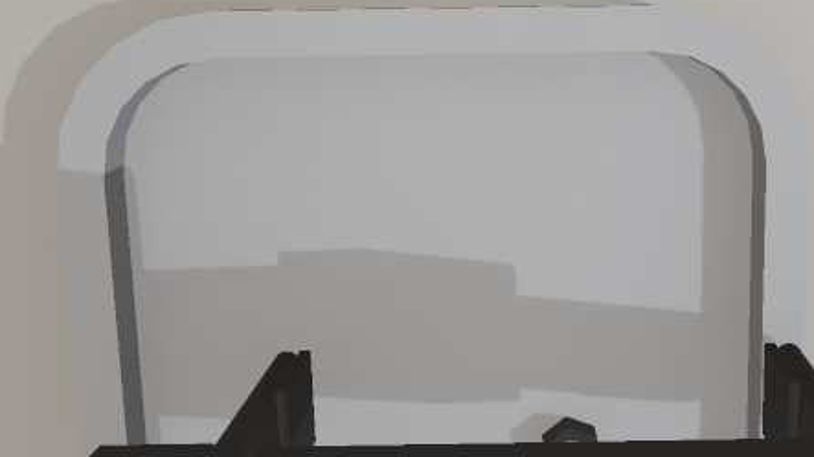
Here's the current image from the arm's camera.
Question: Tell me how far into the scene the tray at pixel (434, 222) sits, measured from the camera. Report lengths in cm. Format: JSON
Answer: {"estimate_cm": 16.1}

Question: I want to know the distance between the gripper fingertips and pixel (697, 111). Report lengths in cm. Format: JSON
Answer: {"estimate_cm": 5.5}

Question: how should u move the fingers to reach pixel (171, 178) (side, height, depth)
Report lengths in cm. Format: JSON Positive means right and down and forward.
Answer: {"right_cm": -6.2, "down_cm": -3.6, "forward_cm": 0.6}

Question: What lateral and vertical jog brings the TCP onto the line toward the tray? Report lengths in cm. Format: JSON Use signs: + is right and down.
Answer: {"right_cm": -1.8, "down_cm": -2.7}

